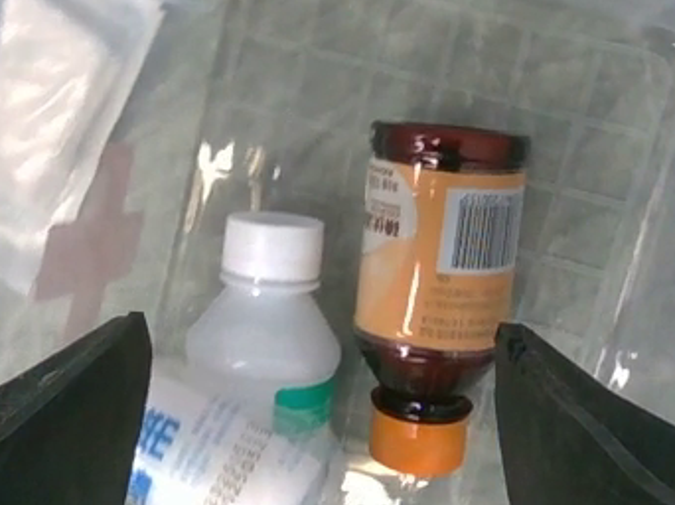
Input: Looking at this photo, which side of the brown bottle at (447, 172) holds the white bottle at (261, 340), left or right?
Output: left
Input: Should I tell a person facing the camera to turn to their right from the brown bottle at (447, 172) to find the white bottle at (261, 340)?
Output: yes
